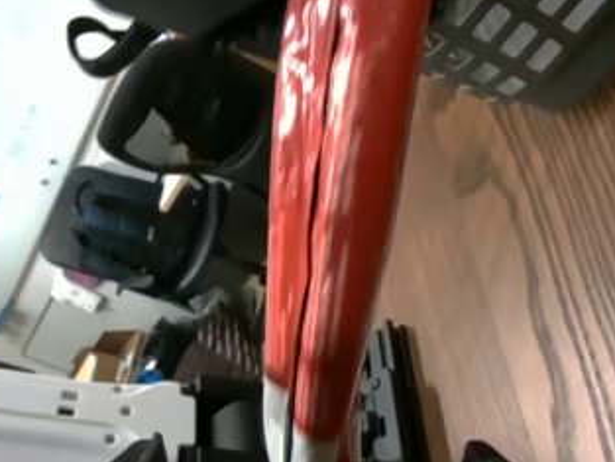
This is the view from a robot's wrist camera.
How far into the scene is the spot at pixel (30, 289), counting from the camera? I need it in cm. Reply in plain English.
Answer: Looking through the camera, the spot at pixel (30, 289) is about 353.6 centimeters away.
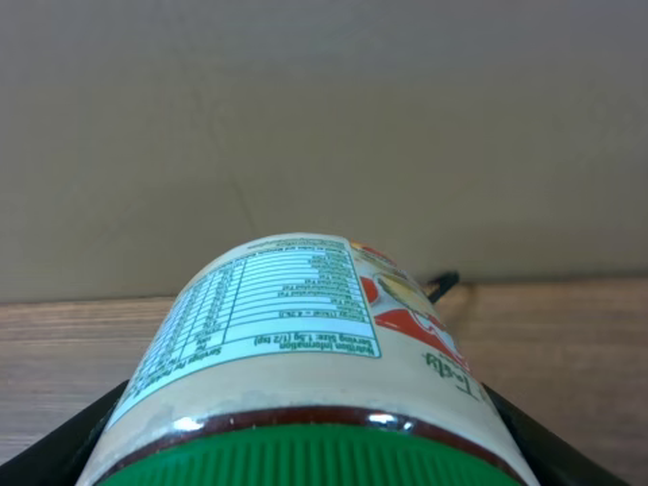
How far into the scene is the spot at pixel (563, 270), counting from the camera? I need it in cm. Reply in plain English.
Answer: Looking through the camera, the spot at pixel (563, 270) is about 25.1 centimeters away.
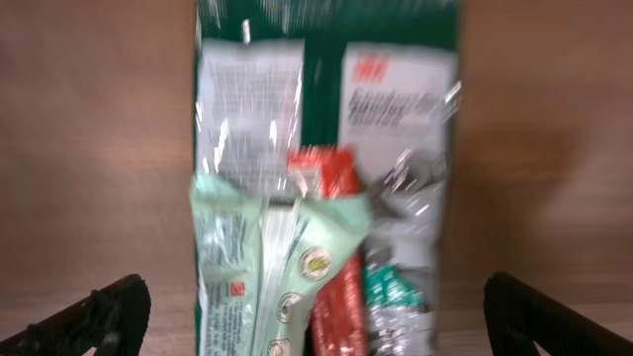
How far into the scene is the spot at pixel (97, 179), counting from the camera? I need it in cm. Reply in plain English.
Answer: Looking through the camera, the spot at pixel (97, 179) is about 16.0 centimeters away.
